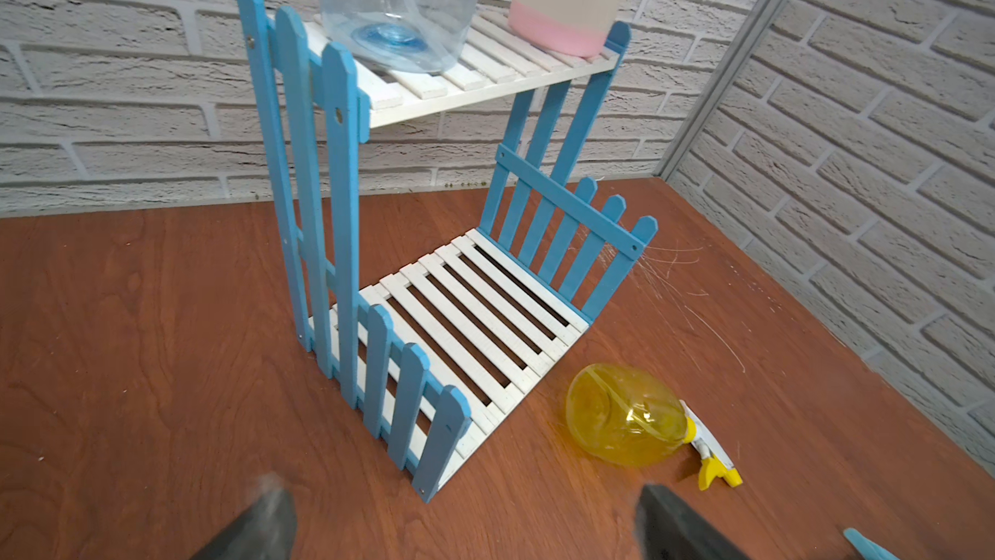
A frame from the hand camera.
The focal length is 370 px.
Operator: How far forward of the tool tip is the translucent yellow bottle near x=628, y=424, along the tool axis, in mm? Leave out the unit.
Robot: 183
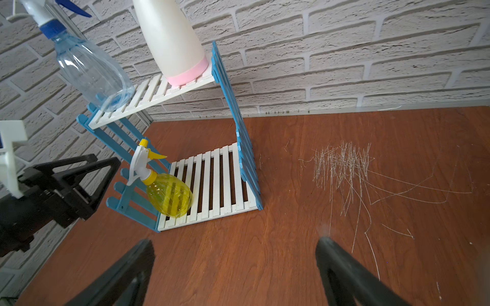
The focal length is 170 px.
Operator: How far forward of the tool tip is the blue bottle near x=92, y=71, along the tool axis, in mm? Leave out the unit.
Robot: 266
